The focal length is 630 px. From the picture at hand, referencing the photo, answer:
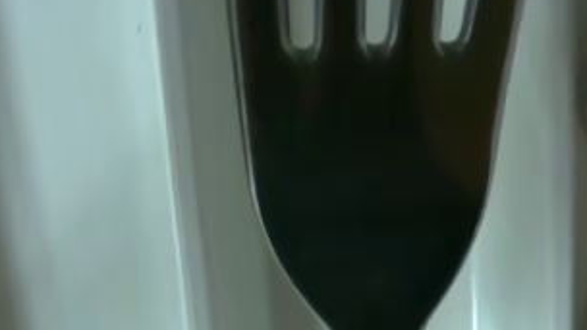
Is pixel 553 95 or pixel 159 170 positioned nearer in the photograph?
pixel 553 95

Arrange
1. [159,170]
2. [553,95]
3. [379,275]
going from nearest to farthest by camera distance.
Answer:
1. [379,275]
2. [553,95]
3. [159,170]

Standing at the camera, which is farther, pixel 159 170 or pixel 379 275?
pixel 159 170

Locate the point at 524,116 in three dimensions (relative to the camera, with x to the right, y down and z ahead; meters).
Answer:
(0.072, -0.015, 0.189)

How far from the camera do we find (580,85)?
0.196 metres

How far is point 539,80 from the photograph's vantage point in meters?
0.189

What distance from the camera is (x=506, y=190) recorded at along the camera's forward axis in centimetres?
19.4

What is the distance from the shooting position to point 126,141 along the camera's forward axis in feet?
0.704

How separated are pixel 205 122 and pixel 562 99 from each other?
0.376ft

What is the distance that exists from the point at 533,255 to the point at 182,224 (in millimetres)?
112

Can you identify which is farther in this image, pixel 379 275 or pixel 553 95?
pixel 553 95

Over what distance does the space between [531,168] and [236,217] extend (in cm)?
9.8

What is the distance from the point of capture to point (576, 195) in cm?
20.5

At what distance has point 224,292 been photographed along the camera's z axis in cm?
21.1

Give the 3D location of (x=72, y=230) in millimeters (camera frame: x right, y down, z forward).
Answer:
(-72, 22, 218)

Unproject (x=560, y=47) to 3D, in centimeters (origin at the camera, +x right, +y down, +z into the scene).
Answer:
(8.4, -3.7, 19.0)

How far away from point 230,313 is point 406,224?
0.451 ft

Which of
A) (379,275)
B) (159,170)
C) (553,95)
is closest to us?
(379,275)

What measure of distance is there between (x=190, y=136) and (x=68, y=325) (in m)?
0.080

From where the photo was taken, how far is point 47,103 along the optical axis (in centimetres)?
21.4

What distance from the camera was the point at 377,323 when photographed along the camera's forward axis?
0.084m

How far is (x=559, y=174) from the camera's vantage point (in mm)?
197

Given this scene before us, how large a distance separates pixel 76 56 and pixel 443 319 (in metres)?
0.150
